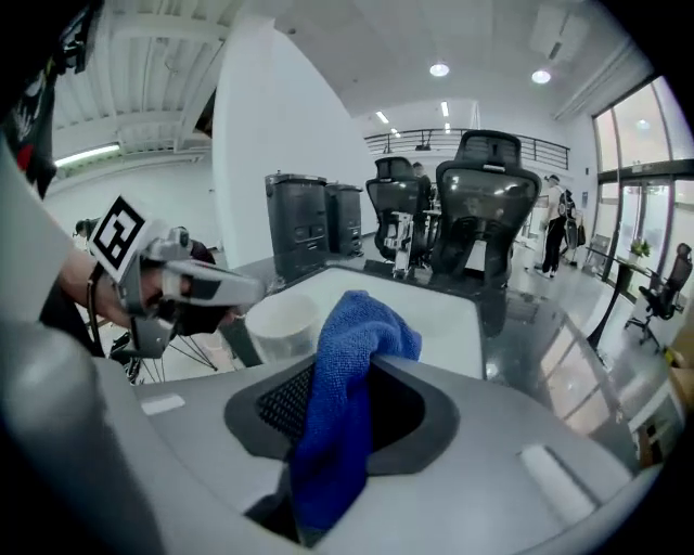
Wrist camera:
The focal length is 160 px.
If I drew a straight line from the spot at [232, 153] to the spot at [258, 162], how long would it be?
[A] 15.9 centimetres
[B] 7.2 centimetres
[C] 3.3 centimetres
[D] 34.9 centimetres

[A]

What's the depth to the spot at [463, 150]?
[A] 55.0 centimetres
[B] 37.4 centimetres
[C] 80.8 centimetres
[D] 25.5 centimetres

[A]

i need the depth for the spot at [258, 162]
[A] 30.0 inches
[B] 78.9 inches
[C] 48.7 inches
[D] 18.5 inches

[A]

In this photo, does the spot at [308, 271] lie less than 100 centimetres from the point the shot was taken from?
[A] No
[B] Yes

[B]

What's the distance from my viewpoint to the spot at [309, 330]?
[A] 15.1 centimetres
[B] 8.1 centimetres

[A]

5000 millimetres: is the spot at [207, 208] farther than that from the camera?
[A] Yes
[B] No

[B]

